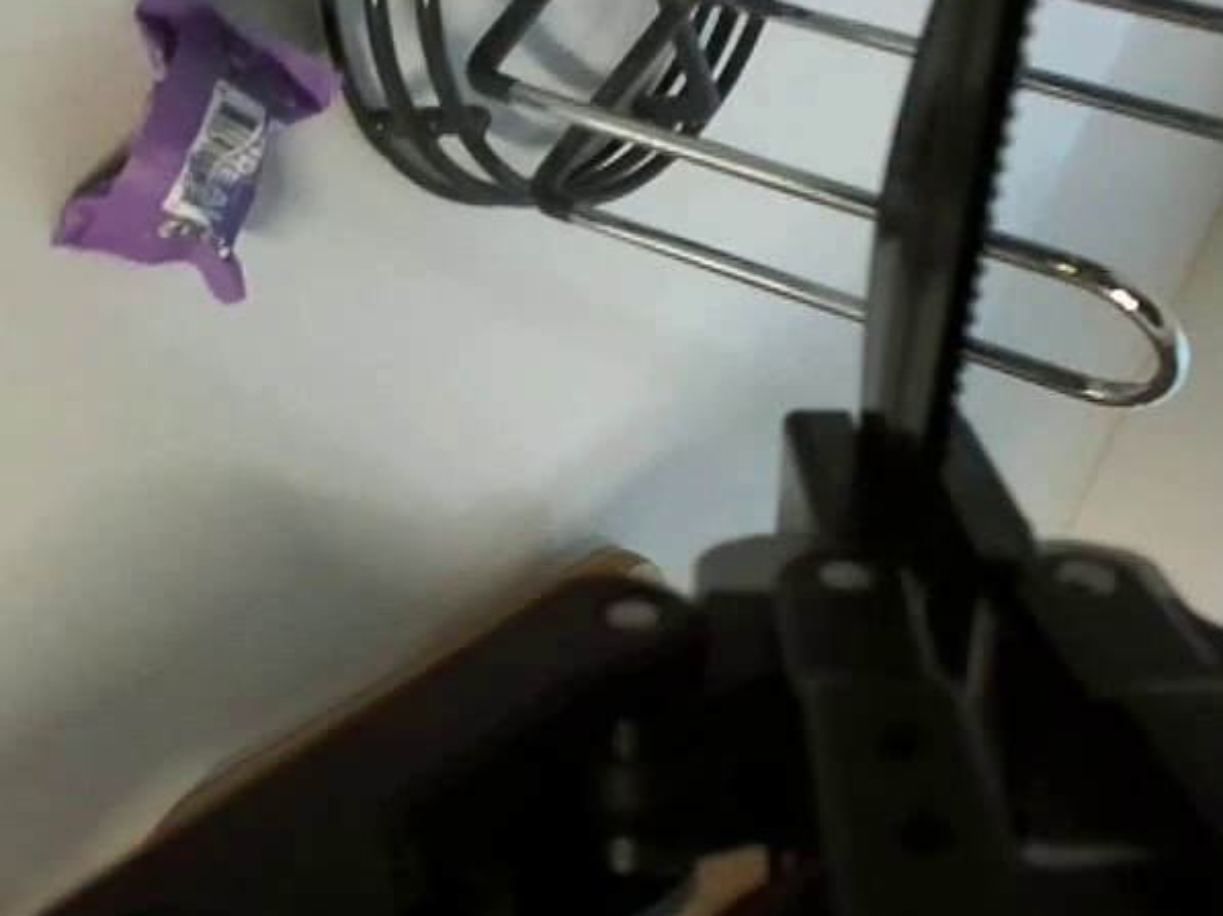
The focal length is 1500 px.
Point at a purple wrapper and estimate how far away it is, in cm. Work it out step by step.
Location: (156, 212)
Endpoints: (141, 261), (244, 31)
Span in the image = sqrt((244 - 141)**2 + (261 - 31)**2) = 252 px
Physical span ~ 5.7 cm
Depth = focal length * physical span / span in the image = 1500 * 5.7 / 252 = 33.9 cm
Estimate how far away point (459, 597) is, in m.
0.506
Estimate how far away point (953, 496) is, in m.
0.148
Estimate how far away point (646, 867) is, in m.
0.123
